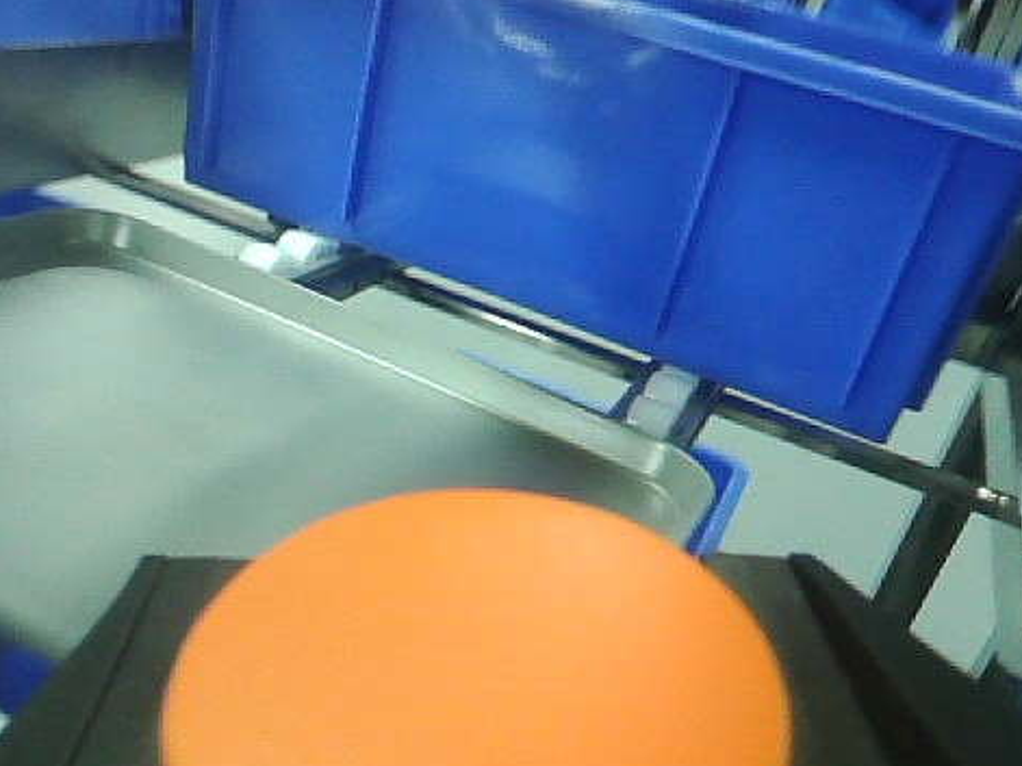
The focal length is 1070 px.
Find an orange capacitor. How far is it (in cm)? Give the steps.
Pixel: (465, 695)
Endpoints: (168, 696), (786, 696)
Size in the image = 786 - 168 = 618 px
True size ~ 4.6 cm
Distance from the camera = focal length * true size / size in the image = 1070 * 4.6 / 618 = 8.0 cm
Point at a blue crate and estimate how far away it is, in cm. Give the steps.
Pixel: (764, 196)
Endpoints: (197, 41), (990, 266)
Size in the image = sqrt((990 - 197)**2 + (266 - 41)**2) = 824 px
True size ~ 45.0 cm
Distance from the camera = focal length * true size / size in the image = 1070 * 45.0 / 824 = 58.4 cm
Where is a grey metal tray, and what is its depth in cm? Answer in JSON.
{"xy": [35, 402], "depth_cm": 39.5}
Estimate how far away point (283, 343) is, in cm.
48.9
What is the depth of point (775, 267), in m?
0.551
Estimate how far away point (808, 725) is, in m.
0.090
